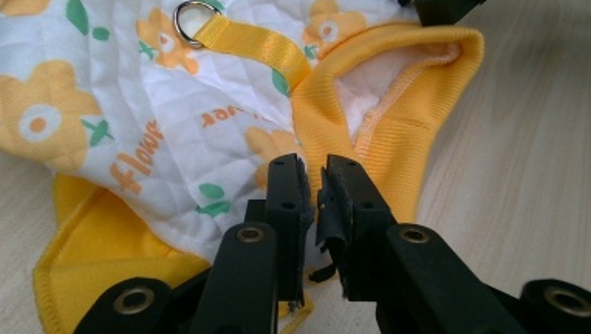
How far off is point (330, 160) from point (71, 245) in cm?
7.8

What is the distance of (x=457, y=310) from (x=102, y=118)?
0.088 metres

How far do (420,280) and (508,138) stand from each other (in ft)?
0.528

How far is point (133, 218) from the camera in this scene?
0.100m

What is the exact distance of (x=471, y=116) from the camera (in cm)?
18.6

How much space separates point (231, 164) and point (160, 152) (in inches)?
0.79

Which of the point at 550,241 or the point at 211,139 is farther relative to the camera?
the point at 550,241

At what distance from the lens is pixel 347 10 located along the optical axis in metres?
0.159

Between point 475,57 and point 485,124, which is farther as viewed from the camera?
point 485,124

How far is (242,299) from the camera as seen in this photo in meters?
0.054

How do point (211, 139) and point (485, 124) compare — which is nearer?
point (211, 139)

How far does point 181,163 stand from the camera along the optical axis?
0.310 ft

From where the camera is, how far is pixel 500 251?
5.88 inches

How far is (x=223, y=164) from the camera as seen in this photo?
9.7 centimetres

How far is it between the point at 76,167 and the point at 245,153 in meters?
0.047

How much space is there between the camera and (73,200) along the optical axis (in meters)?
0.097

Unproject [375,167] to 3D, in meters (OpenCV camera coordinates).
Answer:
(0.031, 0.000, 0.132)

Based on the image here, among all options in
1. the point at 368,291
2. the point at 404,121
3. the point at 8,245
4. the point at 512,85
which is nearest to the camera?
the point at 368,291

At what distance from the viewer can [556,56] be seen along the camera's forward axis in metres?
0.234

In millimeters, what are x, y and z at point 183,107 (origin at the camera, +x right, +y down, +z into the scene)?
(-34, -18, 100)

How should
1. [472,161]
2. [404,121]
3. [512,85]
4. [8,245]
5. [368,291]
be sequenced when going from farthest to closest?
[512,85] → [472,161] → [404,121] → [8,245] → [368,291]

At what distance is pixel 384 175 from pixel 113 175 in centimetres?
9.3

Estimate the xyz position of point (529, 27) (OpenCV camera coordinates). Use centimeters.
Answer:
(16.7, -10.0, 24.4)
